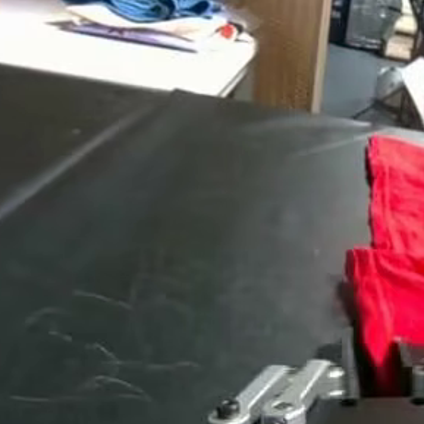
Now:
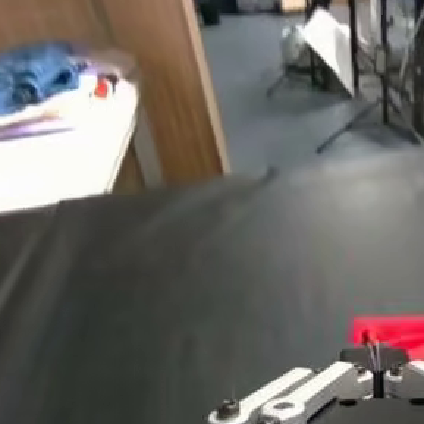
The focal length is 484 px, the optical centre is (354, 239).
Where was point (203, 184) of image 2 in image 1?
[309, 115]
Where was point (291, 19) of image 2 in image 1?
[391, 62]
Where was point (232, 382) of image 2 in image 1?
[314, 253]
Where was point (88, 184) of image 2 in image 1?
[200, 90]
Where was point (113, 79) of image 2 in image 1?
[239, 29]
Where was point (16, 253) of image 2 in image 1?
[128, 111]
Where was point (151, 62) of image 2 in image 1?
[275, 31]
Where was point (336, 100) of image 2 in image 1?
hidden
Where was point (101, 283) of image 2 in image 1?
[201, 152]
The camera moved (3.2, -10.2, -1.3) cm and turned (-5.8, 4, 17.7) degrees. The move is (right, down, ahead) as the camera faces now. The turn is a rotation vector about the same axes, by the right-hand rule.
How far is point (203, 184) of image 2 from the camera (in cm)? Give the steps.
In image 1: (309, 115)
Lens distortion: small
Without the rotation = (309, 115) rotated by (5.8, -4, -17.7) degrees = (228, 86)
Parallax in y = 86 - 184 = -98 px
Pixels from centre = 86 - 239 = -153 px
Depth = (focal length * move down - pixels from centre * move ahead) / parallax = (484 * (-10.2) - (-153) * (-1.3)) / (-98) = (-4936.8 - 198.9) / (-98) = -5135.7 / (-98) = 52.4 cm
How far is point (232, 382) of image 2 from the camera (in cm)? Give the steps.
In image 1: (314, 253)
Lens distortion: small
Without the rotation = (314, 253) rotated by (5.8, -4, -17.7) degrees = (279, 221)
Parallax in y = 221 - 382 = -161 px
Pixels from centre = 221 - 239 = -18 px
Depth = (focal length * move down - pixels from centre * move ahead) / parallax = (484 * (-10.2) - (-18) * (-1.3)) / (-161) = (-4936.8 - 23.4) / (-161) = -4960.2 / (-161) = 30.8 cm
